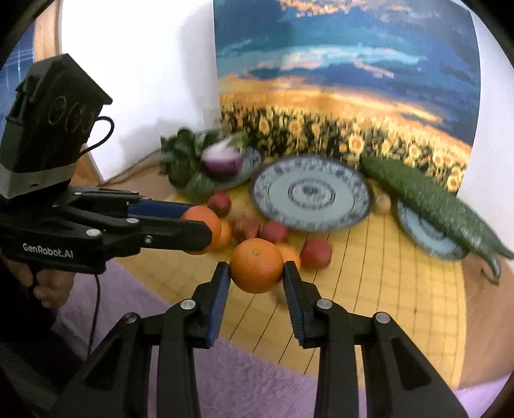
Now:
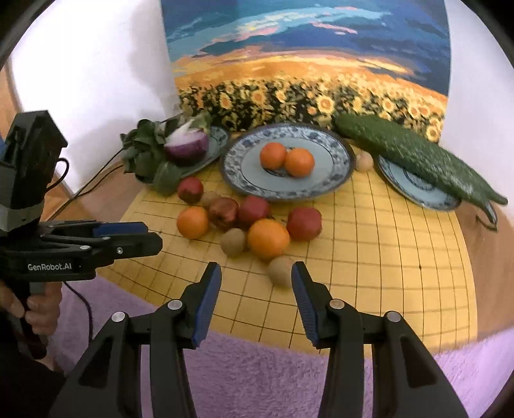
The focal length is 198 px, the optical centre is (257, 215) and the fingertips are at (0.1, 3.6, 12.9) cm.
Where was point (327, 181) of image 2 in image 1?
[344, 218]
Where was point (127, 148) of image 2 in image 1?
[166, 152]
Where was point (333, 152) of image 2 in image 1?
[355, 191]
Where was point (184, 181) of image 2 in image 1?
[214, 195]
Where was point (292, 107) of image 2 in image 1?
[325, 142]
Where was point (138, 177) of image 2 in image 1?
[171, 181]
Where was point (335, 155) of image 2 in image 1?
[357, 194]
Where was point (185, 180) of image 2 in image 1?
[216, 194]
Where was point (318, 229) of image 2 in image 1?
[328, 260]
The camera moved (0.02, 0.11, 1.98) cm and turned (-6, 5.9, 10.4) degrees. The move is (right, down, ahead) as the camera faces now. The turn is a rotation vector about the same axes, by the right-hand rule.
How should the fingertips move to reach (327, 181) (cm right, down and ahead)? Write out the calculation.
Match in image 1: (344, 218)
Lens distortion: small
Corrected for the turn = (344, 218) rotated by (6, -5.9, -10.4) degrees = (319, 184)
Shift in x = 319 - 327 = -8 px, too small to triangulate
Estimated depth: about 21.5 cm
Right of the camera: about 8.0 cm
Down from the camera: about -3.9 cm
Offset = (right, down, depth) - fingertips = (8.0, -3.9, 21.5) - (0.1, 3.6, 12.9) = (7.9, -7.5, 8.6) cm
Between the fingers? no
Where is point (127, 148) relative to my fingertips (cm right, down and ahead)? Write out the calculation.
Match in image 1: (166, 152)
Lens distortion: too large to triangulate
Estimated depth: about 23.5 cm
Right of the camera: about -19.4 cm
Down from the camera: about -10.1 cm
Offset = (right, down, depth) - fingertips = (-19.4, -10.1, 23.5) - (0.1, 3.6, 12.9) = (-19.5, -13.7, 10.6) cm
Between the fingers? no
